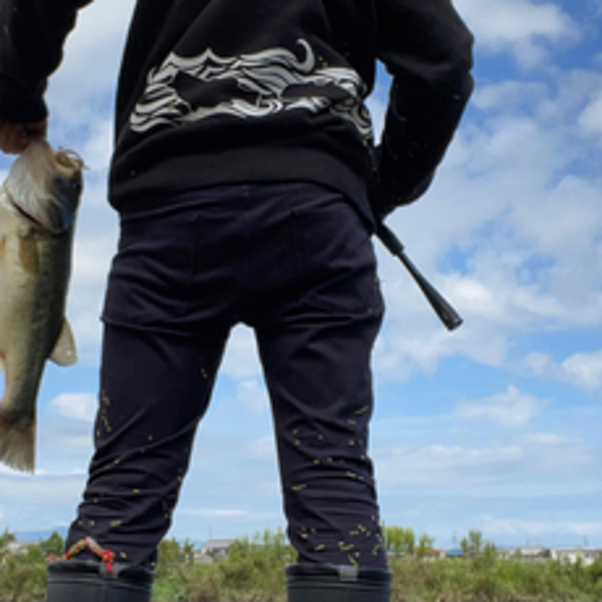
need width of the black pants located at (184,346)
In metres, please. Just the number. 0.354
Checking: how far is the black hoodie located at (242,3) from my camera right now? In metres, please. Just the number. 1.855
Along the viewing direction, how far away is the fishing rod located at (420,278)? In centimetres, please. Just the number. 220.6
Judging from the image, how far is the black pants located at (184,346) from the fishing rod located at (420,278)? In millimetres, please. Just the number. 561
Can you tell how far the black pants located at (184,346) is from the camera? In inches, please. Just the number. 70.7
